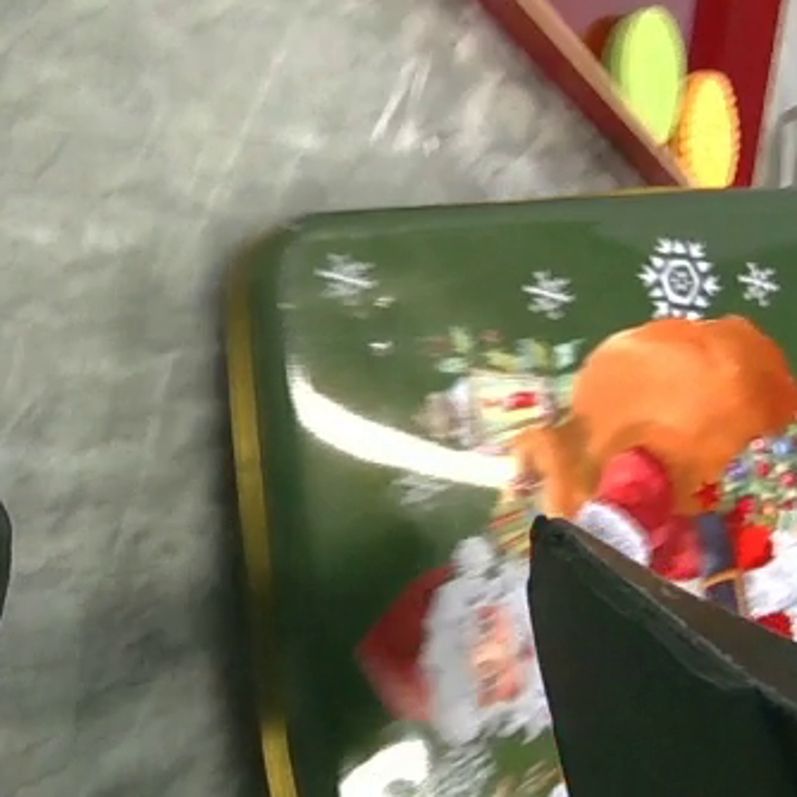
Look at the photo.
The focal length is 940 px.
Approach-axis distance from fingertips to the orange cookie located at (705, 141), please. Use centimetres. approx. 20.7 cm
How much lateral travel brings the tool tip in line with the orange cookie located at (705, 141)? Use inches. right: 5.8 in
